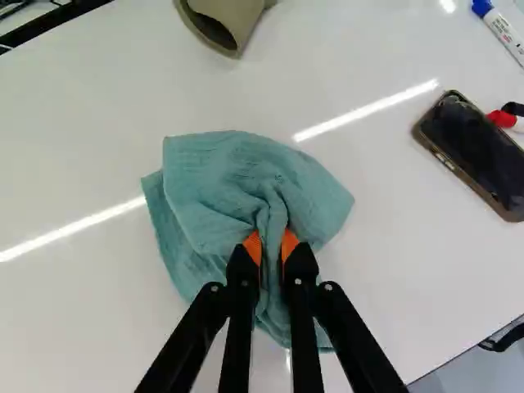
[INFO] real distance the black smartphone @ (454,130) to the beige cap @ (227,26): 287 millimeters
